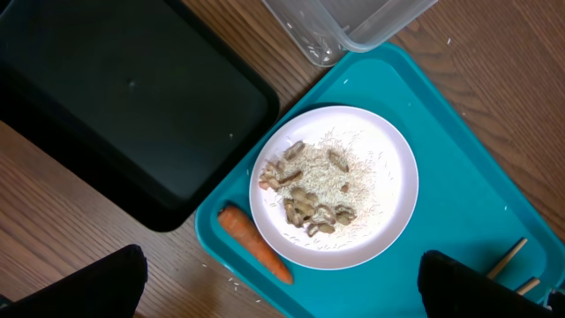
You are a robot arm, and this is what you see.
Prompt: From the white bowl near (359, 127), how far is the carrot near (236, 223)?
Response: Looks like 16.9 cm.

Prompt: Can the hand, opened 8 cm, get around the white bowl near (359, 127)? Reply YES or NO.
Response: NO

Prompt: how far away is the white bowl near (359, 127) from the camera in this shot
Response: It's about 31.3 cm away.

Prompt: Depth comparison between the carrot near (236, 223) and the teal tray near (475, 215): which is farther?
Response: It's the teal tray.

